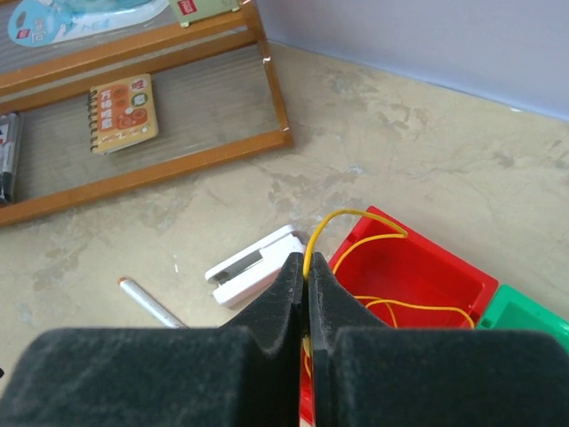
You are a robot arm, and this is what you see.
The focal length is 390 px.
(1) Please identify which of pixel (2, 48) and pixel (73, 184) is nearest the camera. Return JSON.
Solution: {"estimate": "pixel (2, 48)"}
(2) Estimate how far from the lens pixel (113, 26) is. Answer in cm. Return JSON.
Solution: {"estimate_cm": 36.4}
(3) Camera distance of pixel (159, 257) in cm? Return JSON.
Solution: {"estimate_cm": 44.0}
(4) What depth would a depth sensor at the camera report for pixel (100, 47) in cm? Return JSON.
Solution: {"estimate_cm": 35.3}
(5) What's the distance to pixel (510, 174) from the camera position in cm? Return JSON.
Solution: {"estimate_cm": 39.7}
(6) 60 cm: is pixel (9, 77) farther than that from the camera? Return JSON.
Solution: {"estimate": false}
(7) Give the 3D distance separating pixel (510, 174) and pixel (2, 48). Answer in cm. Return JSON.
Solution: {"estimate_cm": 52.1}
